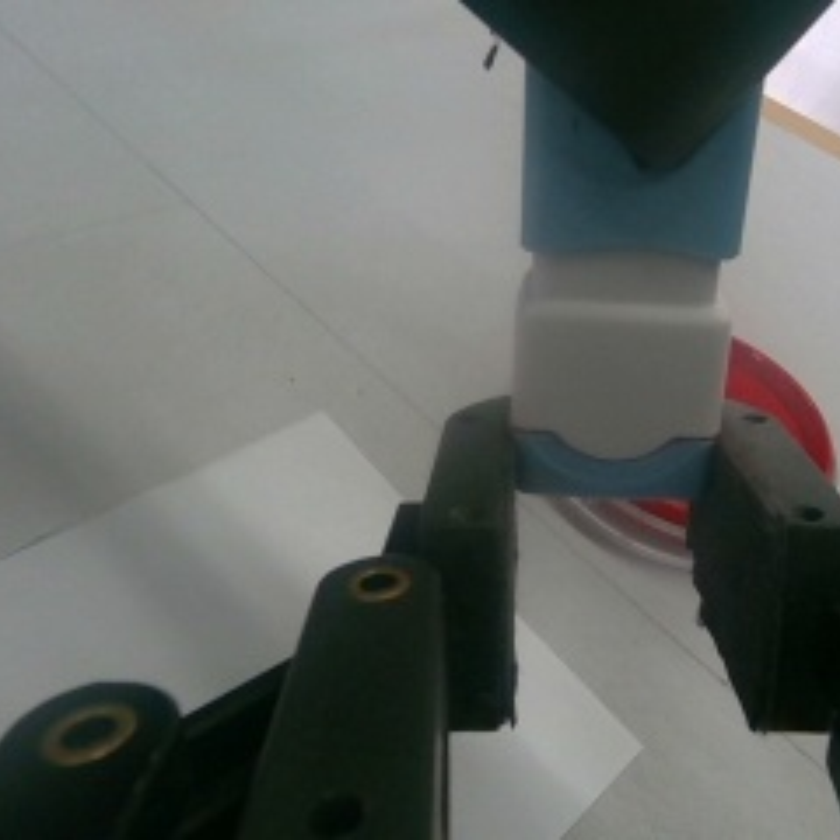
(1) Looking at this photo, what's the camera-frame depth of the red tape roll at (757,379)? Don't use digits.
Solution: Two hundred twelve millimetres.
